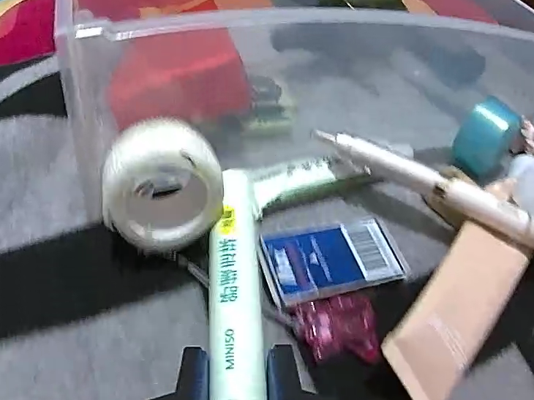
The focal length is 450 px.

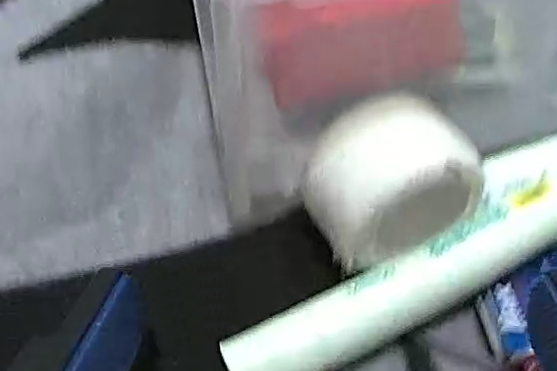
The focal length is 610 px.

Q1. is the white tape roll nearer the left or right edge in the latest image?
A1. right

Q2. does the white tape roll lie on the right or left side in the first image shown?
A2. left

